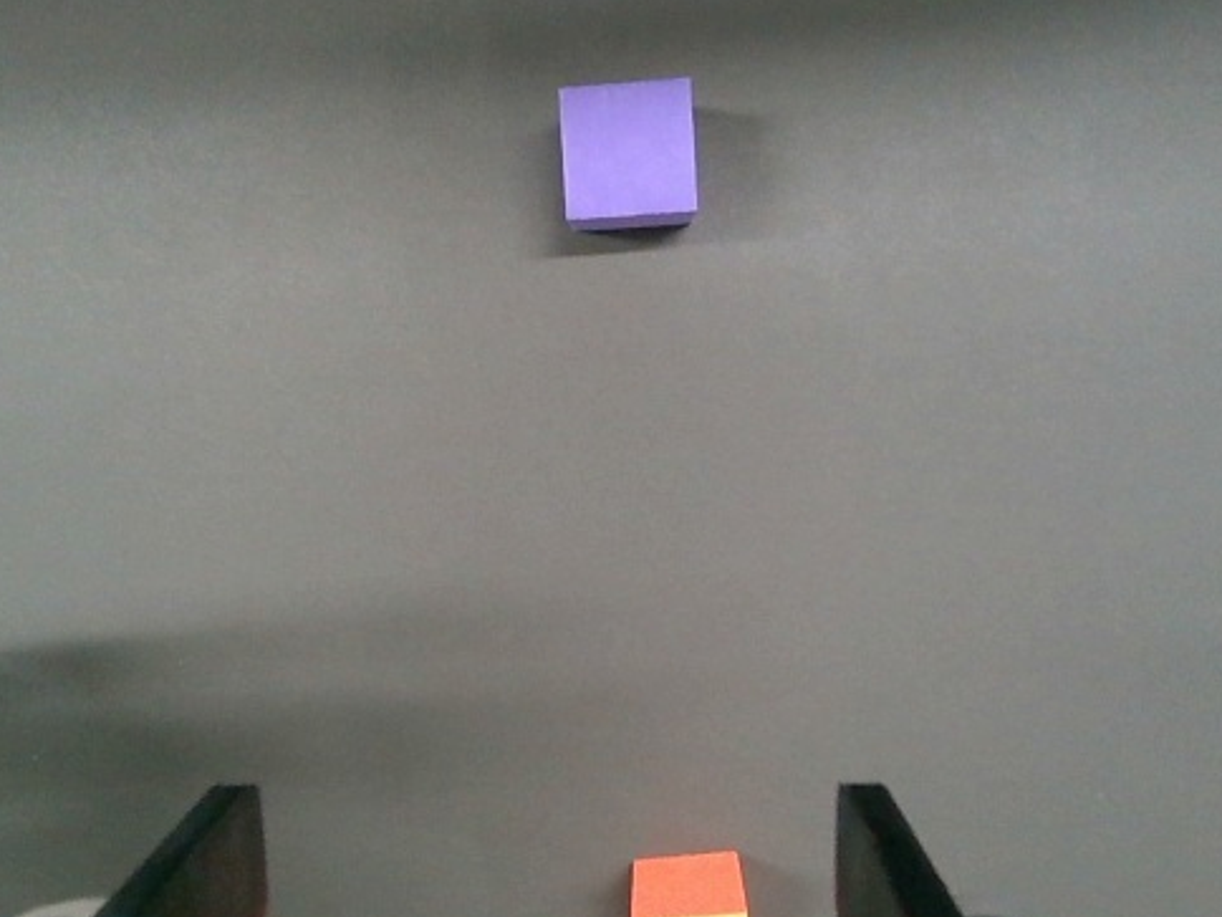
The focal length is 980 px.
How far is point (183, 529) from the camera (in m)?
0.545
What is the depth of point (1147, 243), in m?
0.500
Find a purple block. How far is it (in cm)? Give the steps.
Pixel: (624, 130)
Opposite edges: (624, 84), (633, 228)
Apparent size = sqrt((633 - 624)^2 + (228 - 84)^2) = 144 px
Actual size ≈ 6.5 cm
Distance from the camera = focal length * actual size / apparent size = 980 * 6.5 / 144 = 44.2 cm
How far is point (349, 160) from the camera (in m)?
0.511
